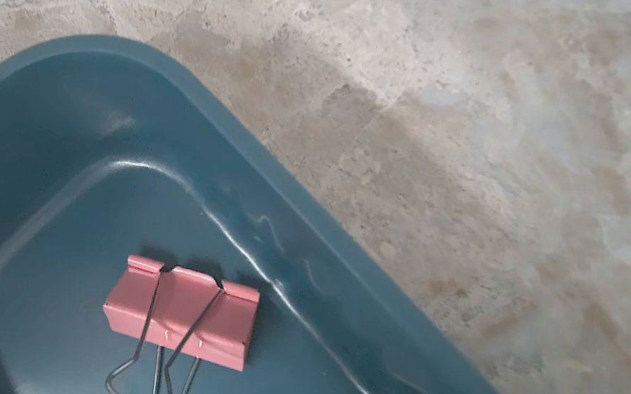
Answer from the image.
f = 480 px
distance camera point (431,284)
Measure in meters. About 0.18 m.
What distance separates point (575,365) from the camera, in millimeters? About 182 mm.
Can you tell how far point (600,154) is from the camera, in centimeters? About 20 cm.
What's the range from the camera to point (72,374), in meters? About 0.16 m.
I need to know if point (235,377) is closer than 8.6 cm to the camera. No.
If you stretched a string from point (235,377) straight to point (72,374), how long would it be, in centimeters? About 6 cm.
